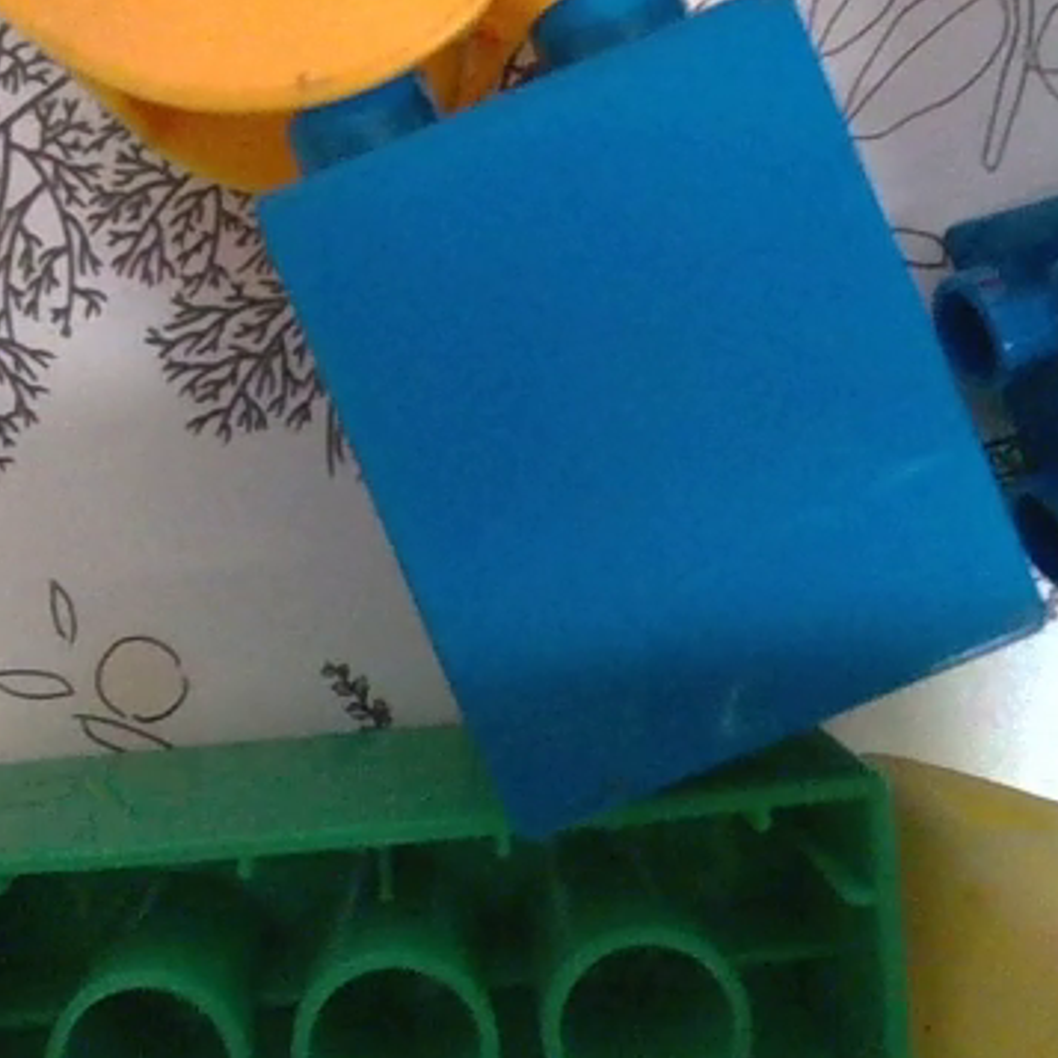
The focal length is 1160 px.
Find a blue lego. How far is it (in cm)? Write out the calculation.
Position in the image: (653, 413)
Opposite edges: (516, 91), (787, 732)
Apparent size = sqrt((787 - 516)^2 + (732 - 91)^2) = 696 px
Actual size ≈ 3.8 cm
Distance from the camera = focal length * actual size / apparent size = 1160 * 3.8 / 696 = 6.3 cm
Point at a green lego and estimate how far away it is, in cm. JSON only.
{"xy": [312, 923], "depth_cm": 8.0}
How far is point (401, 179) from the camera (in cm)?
6.3
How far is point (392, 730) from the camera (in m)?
0.094
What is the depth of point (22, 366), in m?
0.095
